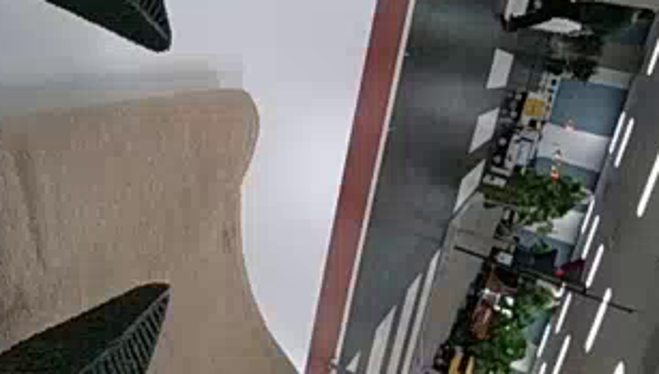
1. Which is nearer in depth, point <170, 97> or point <265, 157>?
point <170, 97>
2. How much distance separates the camera from point <290, 18>?
roughly 0.39 meters
3. What's farther from the viewpoint: point <574, 162> or point <335, 332>?
point <574, 162>
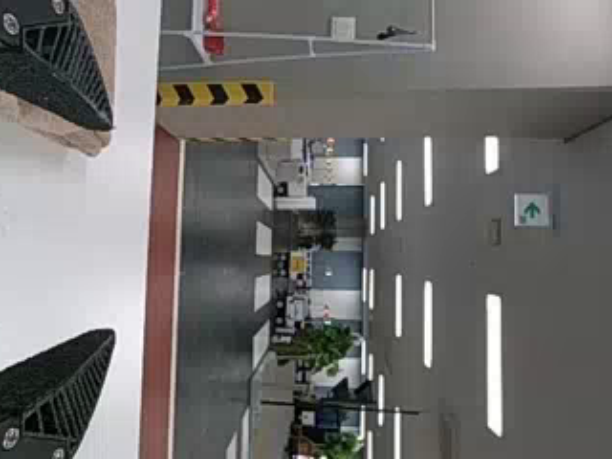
4. Which is nearer in depth, point <412, 320> or point <335, 159>?
point <412, 320>
5. How much distance separates the camera from point <354, 182>?
roughly 12.56 meters
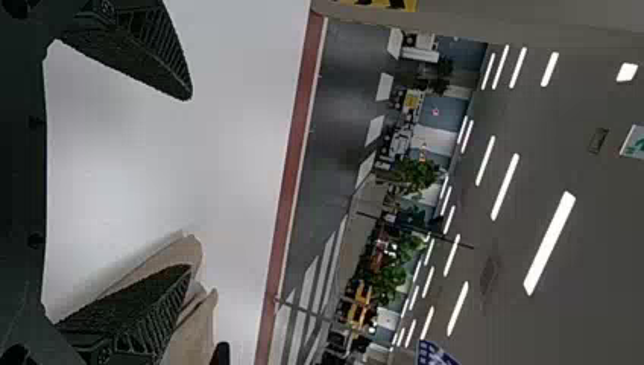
6. Which is nearer in depth, point <321, 90> or point <546, 207>?
point <321, 90>
7. How much distance separates the camera from point <309, 84>?
roughly 2.90 meters
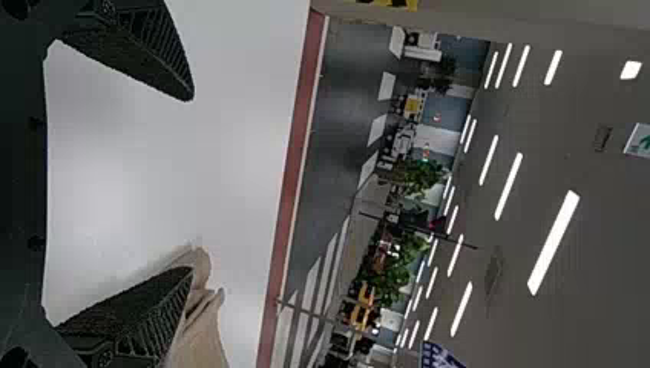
8. Which is nearer in depth, point <373, 19> or point <592, 23>?
point <592, 23>
9. How much distance separates the camera from point <494, 344>?
roughly 4.49 meters
